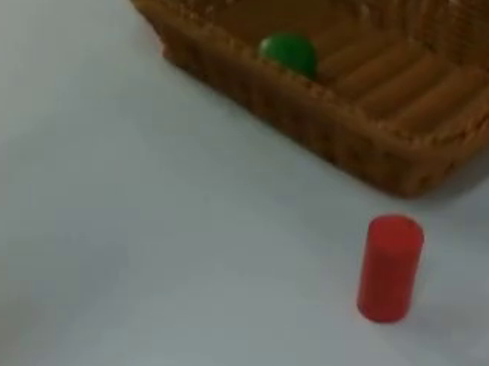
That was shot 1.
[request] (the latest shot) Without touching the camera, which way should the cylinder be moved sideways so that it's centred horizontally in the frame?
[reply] Left.
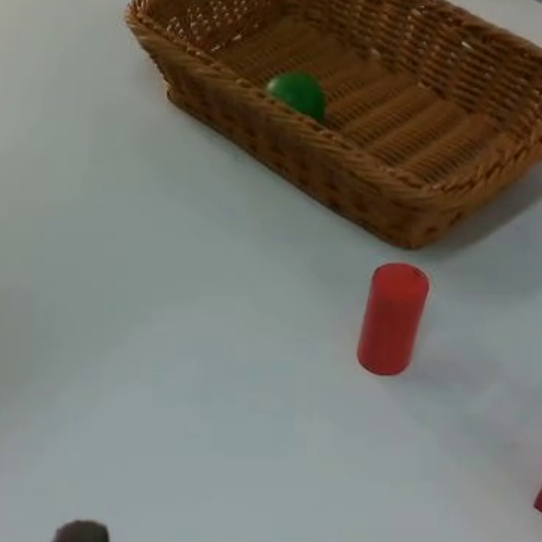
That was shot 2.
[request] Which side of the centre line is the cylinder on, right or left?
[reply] Right.
